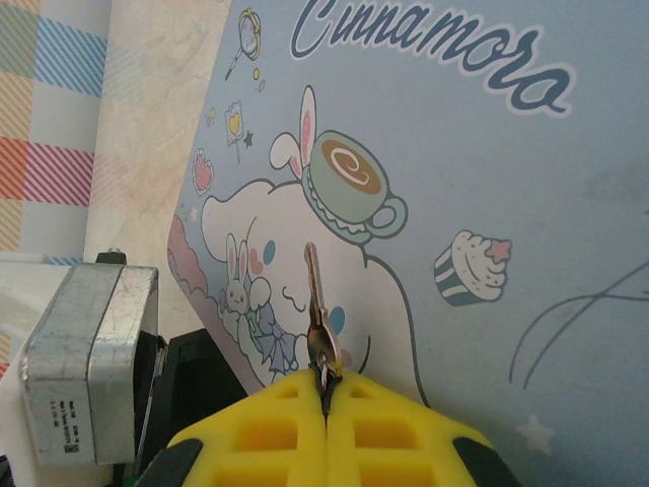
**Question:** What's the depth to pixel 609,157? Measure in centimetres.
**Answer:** 6.1 cm.

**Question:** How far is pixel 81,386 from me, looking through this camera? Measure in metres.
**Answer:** 0.085 m from the camera.

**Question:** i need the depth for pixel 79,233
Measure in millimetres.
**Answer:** Maybe 646 mm.

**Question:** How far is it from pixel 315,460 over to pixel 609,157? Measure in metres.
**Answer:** It comes to 0.064 m.

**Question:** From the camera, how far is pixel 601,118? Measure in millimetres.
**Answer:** I'd say 62 mm.

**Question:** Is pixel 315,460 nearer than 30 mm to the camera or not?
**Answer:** no

